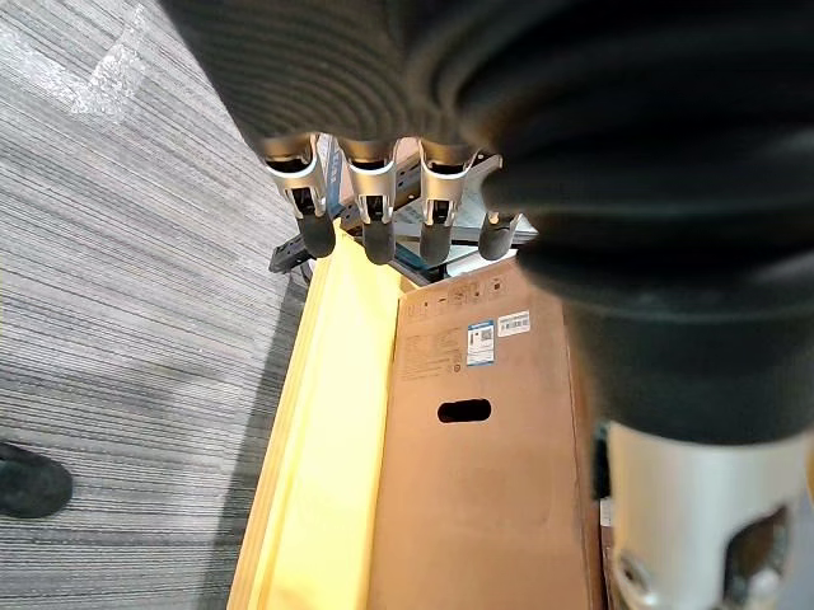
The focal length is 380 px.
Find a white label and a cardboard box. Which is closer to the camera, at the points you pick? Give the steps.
White label: at (515, 323), depth ≈ 49.9 cm
Cardboard box: at (487, 520), depth ≈ 42.4 cm
Depths: 42.4 < 49.9
Answer: cardboard box
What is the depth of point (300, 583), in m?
0.434
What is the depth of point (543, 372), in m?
0.450
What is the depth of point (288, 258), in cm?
67.8
